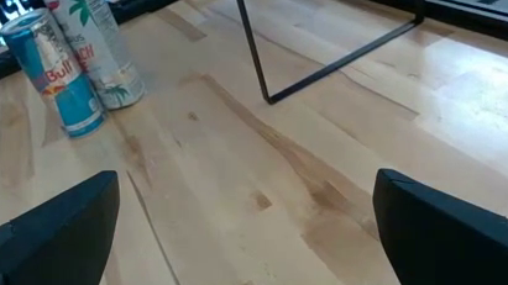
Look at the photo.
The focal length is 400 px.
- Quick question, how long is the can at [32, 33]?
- 13.8 cm
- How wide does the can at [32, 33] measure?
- 5.0 cm
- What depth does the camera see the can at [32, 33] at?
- 39.3 cm
